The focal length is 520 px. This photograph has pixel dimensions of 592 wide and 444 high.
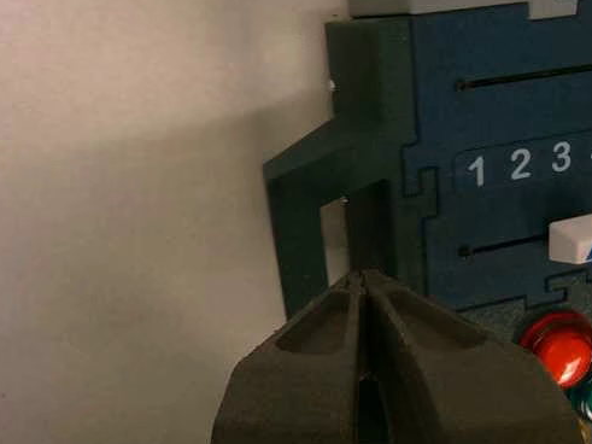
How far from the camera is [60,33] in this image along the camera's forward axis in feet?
0.679

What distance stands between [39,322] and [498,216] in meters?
0.202

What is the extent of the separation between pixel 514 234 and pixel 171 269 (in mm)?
148

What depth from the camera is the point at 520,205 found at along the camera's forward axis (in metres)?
0.171

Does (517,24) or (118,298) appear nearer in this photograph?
(517,24)

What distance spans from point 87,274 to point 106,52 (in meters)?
0.096

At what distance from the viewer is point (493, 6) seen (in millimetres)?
148

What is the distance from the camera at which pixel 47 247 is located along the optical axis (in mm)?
233

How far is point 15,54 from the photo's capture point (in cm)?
20.8

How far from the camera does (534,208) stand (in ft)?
0.567

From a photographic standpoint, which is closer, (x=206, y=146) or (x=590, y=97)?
(x=590, y=97)

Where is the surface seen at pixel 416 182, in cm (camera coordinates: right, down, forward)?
(3.8, -1.2, 16.3)

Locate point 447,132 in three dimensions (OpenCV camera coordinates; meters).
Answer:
(0.047, -0.028, 0.159)

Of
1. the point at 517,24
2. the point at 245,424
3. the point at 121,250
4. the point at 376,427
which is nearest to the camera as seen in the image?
the point at 245,424

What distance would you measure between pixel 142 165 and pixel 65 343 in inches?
3.62

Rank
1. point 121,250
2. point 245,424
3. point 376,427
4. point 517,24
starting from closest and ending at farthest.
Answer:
point 245,424 < point 517,24 < point 376,427 < point 121,250

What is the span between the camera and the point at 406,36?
5.79 inches

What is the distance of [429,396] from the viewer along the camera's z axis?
7.7cm

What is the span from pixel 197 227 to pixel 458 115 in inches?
5.02

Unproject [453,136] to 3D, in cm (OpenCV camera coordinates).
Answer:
(4.9, -2.7, 15.9)

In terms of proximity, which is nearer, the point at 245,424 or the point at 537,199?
the point at 245,424

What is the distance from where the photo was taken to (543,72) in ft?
0.519

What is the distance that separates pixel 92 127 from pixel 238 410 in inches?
6.92
